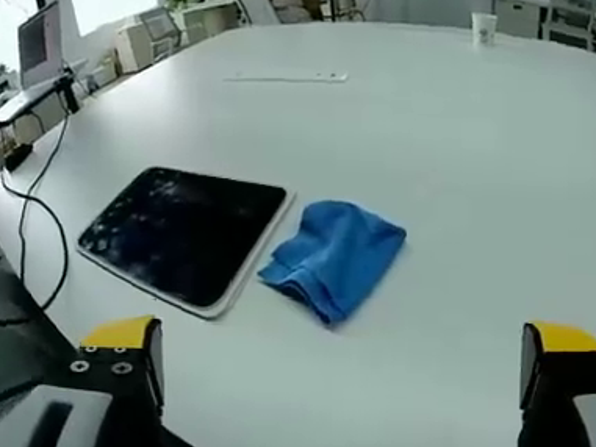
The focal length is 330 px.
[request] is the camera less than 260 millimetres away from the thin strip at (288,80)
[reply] No.
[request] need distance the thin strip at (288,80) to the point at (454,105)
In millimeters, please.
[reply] 330 millimetres.
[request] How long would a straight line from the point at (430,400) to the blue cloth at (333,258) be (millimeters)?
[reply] 127 millimetres.
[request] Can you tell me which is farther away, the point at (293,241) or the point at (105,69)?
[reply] The point at (105,69).
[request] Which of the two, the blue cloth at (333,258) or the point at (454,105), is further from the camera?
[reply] The point at (454,105).
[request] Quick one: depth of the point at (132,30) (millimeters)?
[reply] 3370 millimetres.
